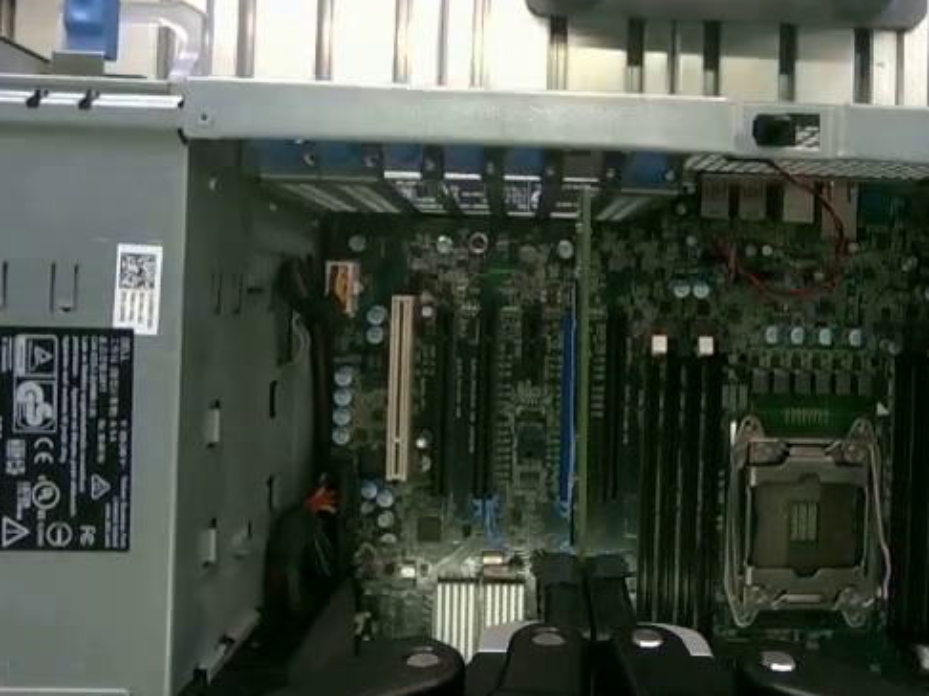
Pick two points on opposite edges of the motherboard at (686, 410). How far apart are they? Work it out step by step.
Physical size ≈ 27.3 cm
Edge pixels: (333, 424), (892, 403)
Apparent size = sqrt((892 - 333)^2 + (424 - 403)^2) = 559 px
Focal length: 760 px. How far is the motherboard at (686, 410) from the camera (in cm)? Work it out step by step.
Depth = focal length * physical size / apparent size = 760 * 27.3 / 559 = 37.1 cm
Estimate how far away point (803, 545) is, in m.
0.37
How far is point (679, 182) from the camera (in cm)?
26.0
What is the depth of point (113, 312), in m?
0.21
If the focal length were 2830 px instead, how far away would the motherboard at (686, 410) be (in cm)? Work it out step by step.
Depth = focal length * physical size / apparent size = 2830 * 27.3 / 559 = 138.2 cm
